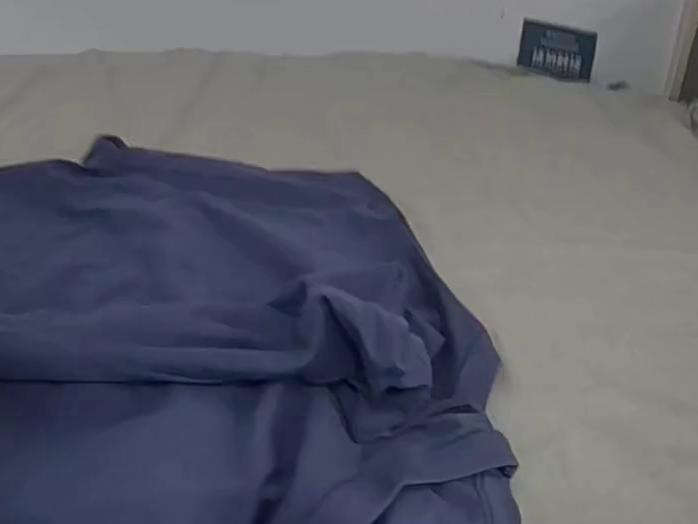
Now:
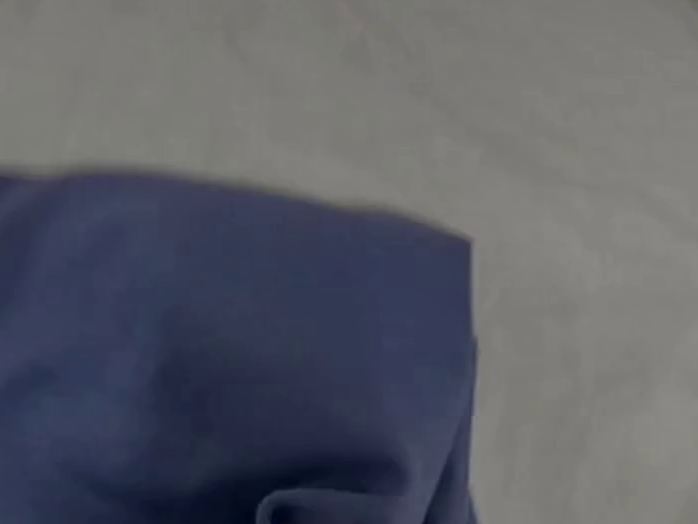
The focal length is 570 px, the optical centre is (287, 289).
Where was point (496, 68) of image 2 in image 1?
[588, 332]
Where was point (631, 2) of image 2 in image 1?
[667, 192]
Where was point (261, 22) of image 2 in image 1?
hidden
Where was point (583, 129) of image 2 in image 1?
[679, 384]
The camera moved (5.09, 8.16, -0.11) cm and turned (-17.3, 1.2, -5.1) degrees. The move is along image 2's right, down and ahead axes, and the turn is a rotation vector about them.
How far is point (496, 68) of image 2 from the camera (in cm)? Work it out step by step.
Same point in image 1: (588, 332)
Lens distortion: too large to triangulate
Depth by eye: about 32.0 cm
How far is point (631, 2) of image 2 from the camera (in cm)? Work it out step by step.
Same point in image 1: (667, 192)
Lens distortion: too large to triangulate
Depth by eye: about 48.0 cm
